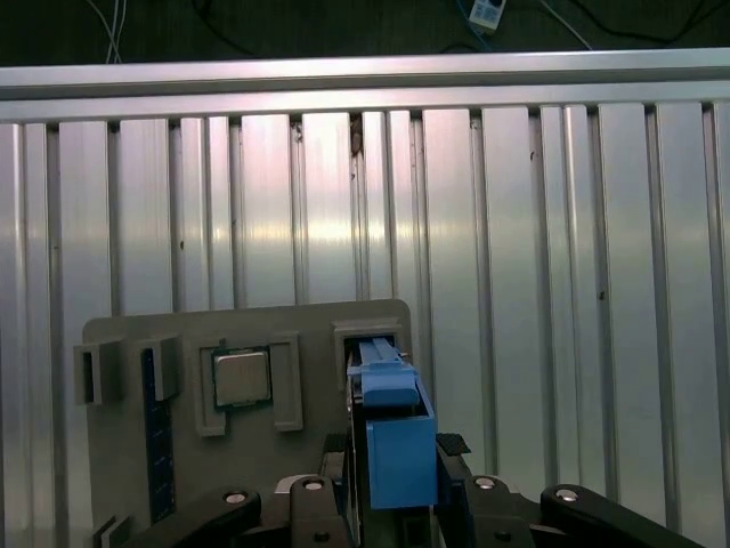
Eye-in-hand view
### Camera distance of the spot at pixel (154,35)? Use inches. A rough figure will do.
about 45 inches

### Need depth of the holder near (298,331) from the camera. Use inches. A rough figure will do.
about 11 inches

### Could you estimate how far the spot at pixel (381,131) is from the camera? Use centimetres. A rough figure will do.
about 30 centimetres

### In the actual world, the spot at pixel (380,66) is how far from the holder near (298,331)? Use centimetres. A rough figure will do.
about 18 centimetres

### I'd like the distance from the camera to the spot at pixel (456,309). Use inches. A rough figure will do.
about 12 inches

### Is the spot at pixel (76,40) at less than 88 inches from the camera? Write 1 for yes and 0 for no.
1

